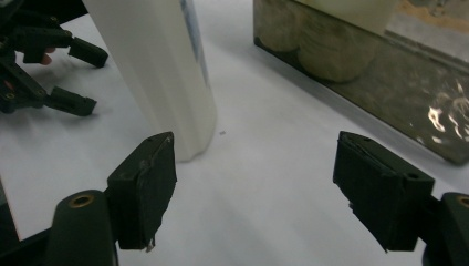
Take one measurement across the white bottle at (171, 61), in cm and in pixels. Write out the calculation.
Actual span ≈ 5.8 cm
Endpoints: (128, 84), (200, 46)
Apparent span = √((200 - 128)² + (84 - 46)²) = 81 px
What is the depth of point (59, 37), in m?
0.274
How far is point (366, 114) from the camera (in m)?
0.240
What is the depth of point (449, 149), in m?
0.194
